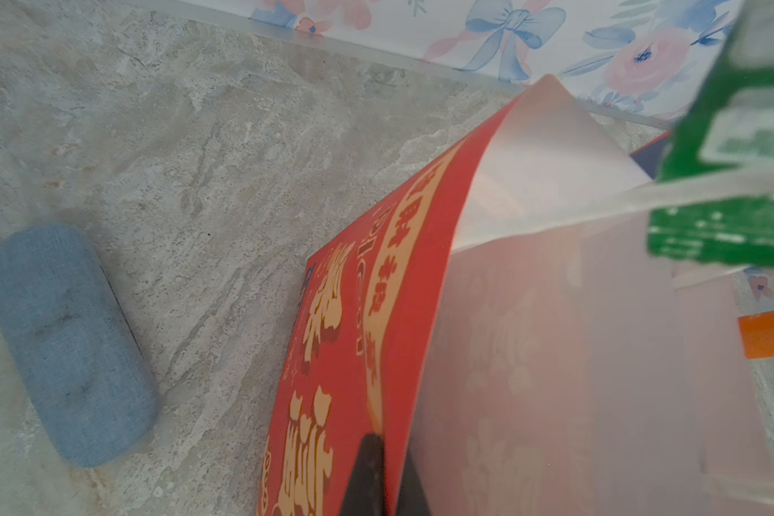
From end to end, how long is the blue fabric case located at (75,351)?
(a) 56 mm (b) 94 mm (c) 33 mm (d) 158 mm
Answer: (d)
